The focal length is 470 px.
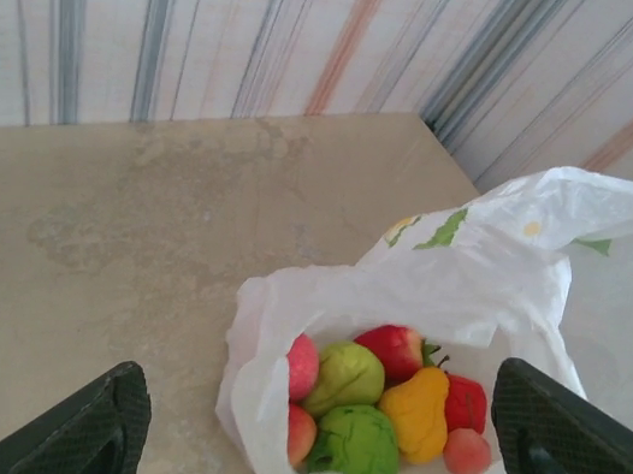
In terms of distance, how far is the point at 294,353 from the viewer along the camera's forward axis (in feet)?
1.30

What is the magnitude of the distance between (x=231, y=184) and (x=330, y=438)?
1.043 feet

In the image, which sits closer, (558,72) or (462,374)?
(462,374)

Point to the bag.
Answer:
(500, 285)

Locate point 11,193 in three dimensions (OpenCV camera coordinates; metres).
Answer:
(-0.297, -0.043, 0.450)

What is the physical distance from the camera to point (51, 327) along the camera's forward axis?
15.59 inches

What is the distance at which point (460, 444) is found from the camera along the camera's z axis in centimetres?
43.6

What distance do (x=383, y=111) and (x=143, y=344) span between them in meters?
0.58

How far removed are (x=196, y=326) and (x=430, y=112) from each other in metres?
0.63

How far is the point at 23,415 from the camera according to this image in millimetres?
352

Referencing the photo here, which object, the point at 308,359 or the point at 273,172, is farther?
the point at 273,172

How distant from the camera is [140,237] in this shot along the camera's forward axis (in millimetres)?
481

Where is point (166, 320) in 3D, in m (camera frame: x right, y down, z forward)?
(-0.140, 0.078, 0.441)

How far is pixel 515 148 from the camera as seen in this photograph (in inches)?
31.50

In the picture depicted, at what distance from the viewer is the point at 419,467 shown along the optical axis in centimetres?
44.0

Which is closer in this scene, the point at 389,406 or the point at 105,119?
the point at 389,406

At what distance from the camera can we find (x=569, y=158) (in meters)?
0.73

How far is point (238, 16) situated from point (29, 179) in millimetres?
285
